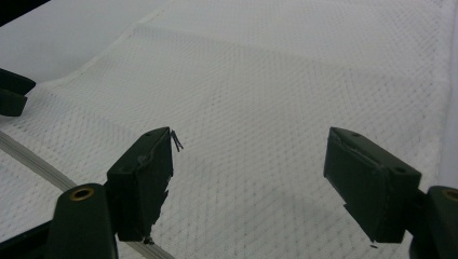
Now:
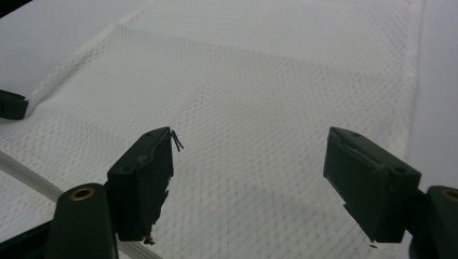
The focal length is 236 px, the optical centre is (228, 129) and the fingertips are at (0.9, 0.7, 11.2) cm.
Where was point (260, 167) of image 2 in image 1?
[280, 169]
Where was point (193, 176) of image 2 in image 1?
[210, 175]
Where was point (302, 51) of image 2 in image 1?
[325, 52]
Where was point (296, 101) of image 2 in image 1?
[317, 103]
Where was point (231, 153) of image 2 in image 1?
[249, 153]
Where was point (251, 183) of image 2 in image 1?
[269, 185]
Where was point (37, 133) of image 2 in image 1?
[55, 126]
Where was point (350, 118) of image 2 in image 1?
[376, 122]
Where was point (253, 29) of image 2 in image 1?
[273, 29]
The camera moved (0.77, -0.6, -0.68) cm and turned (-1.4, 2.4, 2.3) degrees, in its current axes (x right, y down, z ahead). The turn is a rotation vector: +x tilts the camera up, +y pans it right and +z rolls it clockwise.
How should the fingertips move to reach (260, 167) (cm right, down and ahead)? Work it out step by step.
Match in image 1: (280, 169)
Lens distortion: small
Without the rotation = (280, 169) rotated by (1.4, -2.4, -2.3) degrees = (271, 161)
Parallax in x = 271 - 260 = 11 px
Pixels from centre = 271 - 228 = 43 px
Depth = (focal length × move right - pixels from centre × move ahead) / parallax = (236 × 0.77 - 43 × (-0.68)) / 11 = (181.72 - (-29.24)) / 11 = 210.96 / 11 = 19.2 cm
Right of the camera = (x - centre x) × depth / focal length = (260 - 228) × 19.2 / 236 = 2.6 cm
Down from the camera = (y - centre y) × depth / focal length = (167 - 129) × 19.2 / 236 = 3.1 cm
Offset = (right, down, depth) - fingertips = (2.6, 3.1, 19.2) - (0.9, 0.7, 11.2) = (1.7, 2.4, 8.0) cm
Would the fingertips close on that exact spot? no
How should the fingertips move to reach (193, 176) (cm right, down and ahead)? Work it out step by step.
Match in image 1: (210, 175)
Lens distortion: small
Without the rotation = (210, 175) rotated by (1.4, -2.4, -2.3) degrees = (202, 170)
Parallax in x = 202 - 193 = 9 px, too small to triangulate
Depth by eye ≈ 20.2 cm
Right of the camera = (x - centre x) × depth / focal length = (193 - 228) × 20.2 / 236 = -3.0 cm
Down from the camera = (y - centre y) × depth / focal length = (176 - 129) × 20.2 / 236 = 4.0 cm
Offset = (right, down, depth) - fingertips = (-3.0, 4.0, 20.2) - (0.9, 0.7, 11.2) = (-3.9, 3.3, 9.0) cm
Would the fingertips close on that exact spot? no
